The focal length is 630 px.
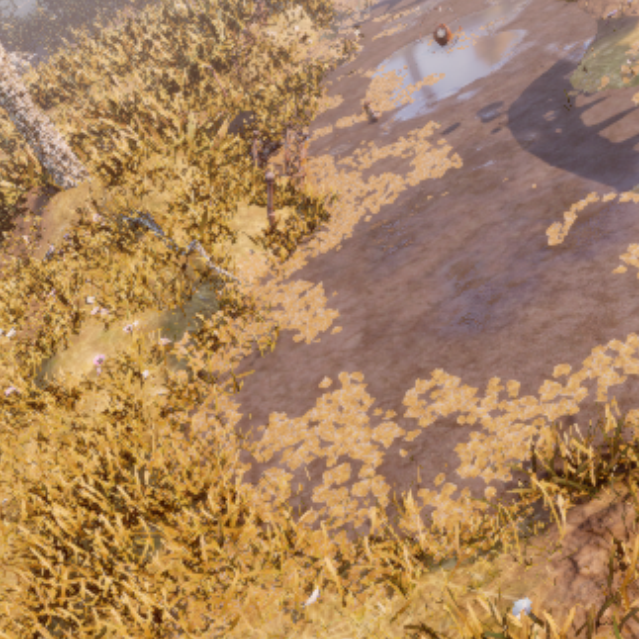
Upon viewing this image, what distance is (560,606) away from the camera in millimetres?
3621

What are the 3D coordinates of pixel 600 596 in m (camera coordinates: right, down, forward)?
(1.75, 1.72, 3.55)

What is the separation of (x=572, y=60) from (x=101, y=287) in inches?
378

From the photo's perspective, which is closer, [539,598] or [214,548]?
[539,598]

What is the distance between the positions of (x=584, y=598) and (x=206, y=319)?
770cm

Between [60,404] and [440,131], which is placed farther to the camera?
[440,131]

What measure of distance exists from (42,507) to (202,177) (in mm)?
7830

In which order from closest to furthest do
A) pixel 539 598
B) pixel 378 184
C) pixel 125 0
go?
pixel 539 598 → pixel 378 184 → pixel 125 0

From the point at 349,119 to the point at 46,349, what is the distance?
27.8ft

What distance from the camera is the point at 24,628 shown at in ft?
21.0

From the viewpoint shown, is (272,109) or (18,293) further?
(272,109)

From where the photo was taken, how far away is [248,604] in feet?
17.6

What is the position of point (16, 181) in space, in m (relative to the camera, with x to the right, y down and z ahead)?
(-6.90, -3.05, 16.58)

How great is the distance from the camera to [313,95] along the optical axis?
59.0ft

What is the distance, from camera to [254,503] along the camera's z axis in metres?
6.67

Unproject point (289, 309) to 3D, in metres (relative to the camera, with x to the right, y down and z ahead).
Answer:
(-0.38, -0.09, 9.66)

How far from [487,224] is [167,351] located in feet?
16.6

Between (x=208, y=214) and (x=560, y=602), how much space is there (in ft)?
31.4

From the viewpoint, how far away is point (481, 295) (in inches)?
303

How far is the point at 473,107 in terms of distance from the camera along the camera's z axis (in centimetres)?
1257

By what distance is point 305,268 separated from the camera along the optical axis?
10.5m

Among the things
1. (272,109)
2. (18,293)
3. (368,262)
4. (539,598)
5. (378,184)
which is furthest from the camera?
(272,109)

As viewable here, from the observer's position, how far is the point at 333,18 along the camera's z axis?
80.6 ft
